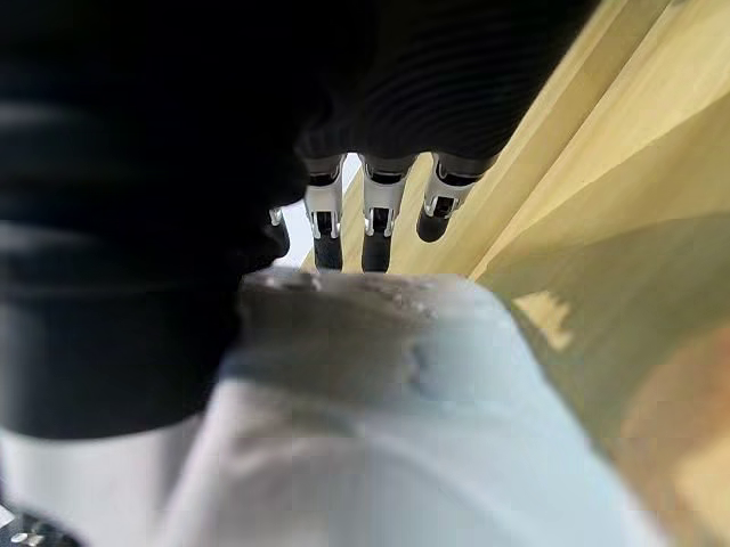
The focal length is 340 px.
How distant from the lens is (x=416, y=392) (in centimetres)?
7.1

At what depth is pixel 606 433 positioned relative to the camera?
0.066m

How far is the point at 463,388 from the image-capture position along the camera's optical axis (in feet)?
0.242

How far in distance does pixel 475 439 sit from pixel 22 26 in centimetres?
8.3

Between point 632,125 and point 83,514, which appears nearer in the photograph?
point 83,514

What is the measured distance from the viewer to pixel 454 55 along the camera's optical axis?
5.5 cm

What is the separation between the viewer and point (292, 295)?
0.083 meters

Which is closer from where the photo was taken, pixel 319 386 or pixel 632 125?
pixel 319 386

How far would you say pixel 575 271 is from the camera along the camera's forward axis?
0.302ft

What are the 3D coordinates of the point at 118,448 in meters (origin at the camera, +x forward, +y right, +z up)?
(0.065, -0.044, -0.030)

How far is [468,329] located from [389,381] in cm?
2.9

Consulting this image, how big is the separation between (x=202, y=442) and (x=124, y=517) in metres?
0.021

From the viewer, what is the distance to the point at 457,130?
7.2 centimetres

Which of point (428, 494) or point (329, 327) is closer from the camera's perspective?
point (428, 494)

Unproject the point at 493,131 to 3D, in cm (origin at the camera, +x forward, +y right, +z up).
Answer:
(7.3, 2.9, 3.3)

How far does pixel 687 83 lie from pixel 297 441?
121 millimetres

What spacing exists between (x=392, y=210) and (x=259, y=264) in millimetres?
78

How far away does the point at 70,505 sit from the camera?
0.227 feet

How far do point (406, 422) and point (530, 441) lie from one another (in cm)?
2.4

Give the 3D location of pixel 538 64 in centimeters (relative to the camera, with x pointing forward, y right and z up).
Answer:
(5.8, 3.1, 3.8)

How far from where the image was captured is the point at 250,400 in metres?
0.065
